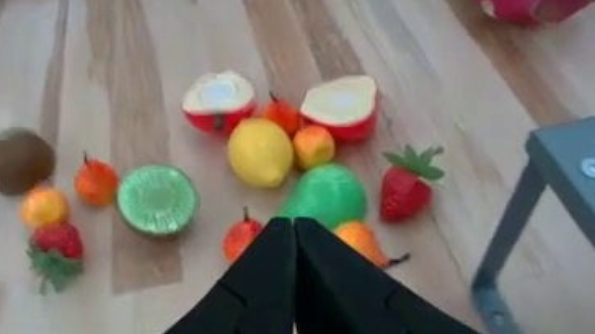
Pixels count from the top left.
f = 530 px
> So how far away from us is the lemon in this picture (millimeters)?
350 millimeters.
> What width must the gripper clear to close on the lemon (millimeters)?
42 millimeters.
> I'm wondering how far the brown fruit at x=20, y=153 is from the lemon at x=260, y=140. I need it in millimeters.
177 millimeters.
